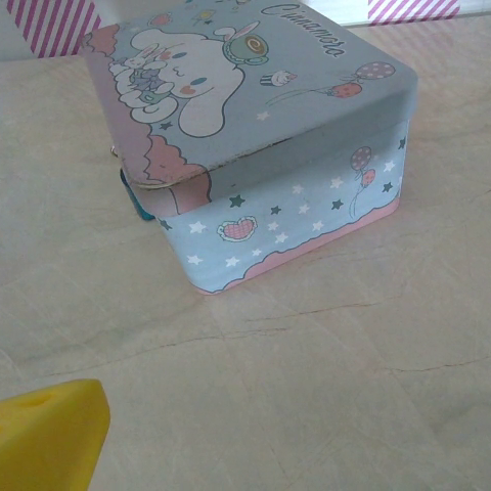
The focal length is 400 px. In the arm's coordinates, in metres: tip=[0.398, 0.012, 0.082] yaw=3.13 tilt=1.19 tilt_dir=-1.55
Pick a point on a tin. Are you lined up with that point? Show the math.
Tin: at (270, 123)
Going straight down, the gripper lands at: (322, 473)
Error right in the picture ≈ -0.013 m
Error up in the picture ≈ 0.109 m
Picture right, in the arm's axes = (cos(yaw), sin(yaw)) = (cos(3.13), sin(3.13)) = (-1.000, 0.012)
Picture up, in the arm's axes = (-sin(yaw), cos(yaw)) = (-0.012, -1.000)
Move = error right × picture right + error up × picture up = -0.013 × (-1.000, 0.012) + 0.109 × (-0.012, -1.000) = (0.012, -0.109) m
Target = tip + move = (0.398, 0.012) + (0.012, -0.109) = (0.410, -0.097) m
Distance to move = √(0.012² + (-0.109)²) = 0.110 m
Lined up (within 0.02 m)? 0.110 ≥ 0.02, so no
